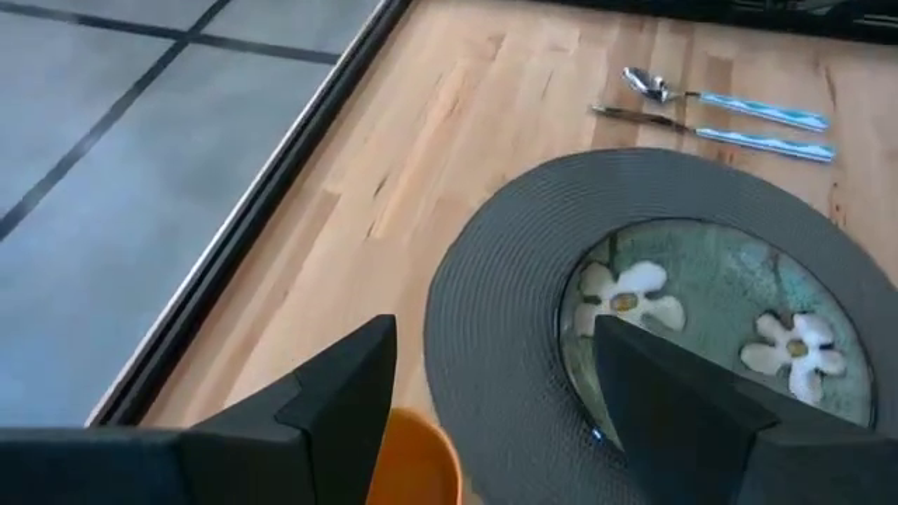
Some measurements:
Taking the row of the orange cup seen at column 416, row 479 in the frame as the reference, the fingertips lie above it.
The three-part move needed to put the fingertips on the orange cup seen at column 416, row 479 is 3 centimetres left, 18 centimetres down and 13 centimetres forward.
